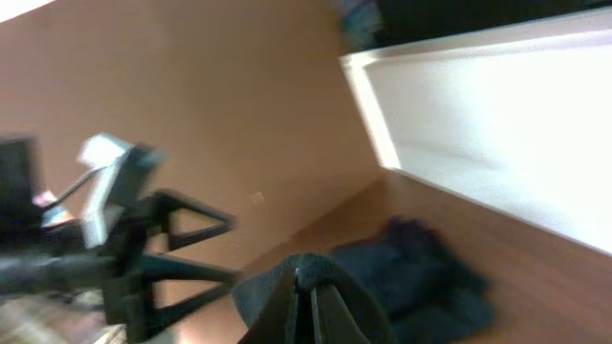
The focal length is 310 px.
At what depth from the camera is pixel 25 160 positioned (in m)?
0.22

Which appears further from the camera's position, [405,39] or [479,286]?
[405,39]

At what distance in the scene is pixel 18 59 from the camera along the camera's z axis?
637 millimetres

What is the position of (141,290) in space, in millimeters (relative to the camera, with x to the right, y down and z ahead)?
(-109, 81, 207)

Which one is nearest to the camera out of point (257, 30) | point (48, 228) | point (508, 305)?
point (48, 228)

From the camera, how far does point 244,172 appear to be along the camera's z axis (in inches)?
34.01

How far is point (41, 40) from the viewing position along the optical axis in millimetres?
643

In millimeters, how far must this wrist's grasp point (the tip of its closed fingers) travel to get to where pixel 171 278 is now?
159

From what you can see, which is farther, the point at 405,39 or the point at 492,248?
the point at 405,39

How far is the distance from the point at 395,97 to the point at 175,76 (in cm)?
55.7

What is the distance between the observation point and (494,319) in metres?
0.51

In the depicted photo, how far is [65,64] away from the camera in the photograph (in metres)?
0.67

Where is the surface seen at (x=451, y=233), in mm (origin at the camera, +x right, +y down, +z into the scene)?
(337, 142, 702)

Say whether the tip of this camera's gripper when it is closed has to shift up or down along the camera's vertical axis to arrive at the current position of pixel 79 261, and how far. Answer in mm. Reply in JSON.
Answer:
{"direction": "down", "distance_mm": 32}

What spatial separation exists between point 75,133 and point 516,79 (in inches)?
35.03

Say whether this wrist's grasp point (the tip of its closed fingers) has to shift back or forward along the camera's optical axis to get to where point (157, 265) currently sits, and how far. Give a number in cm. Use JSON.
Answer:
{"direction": "forward", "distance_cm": 11.9}

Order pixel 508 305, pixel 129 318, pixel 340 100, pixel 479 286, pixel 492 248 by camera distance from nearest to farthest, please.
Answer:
pixel 129 318
pixel 508 305
pixel 479 286
pixel 492 248
pixel 340 100

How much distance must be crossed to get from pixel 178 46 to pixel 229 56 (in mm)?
121

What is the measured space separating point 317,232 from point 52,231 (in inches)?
28.90

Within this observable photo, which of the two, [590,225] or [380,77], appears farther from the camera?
[380,77]

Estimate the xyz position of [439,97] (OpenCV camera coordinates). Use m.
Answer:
(0.297, -0.160, 0.675)

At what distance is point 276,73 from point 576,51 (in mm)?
613

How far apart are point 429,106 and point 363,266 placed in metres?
0.39

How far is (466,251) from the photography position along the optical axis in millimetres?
643

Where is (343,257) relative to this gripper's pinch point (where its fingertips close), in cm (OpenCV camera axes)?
(9.5, 16.7, 62.9)

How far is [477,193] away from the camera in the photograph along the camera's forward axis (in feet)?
2.42

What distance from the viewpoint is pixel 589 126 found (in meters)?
0.44
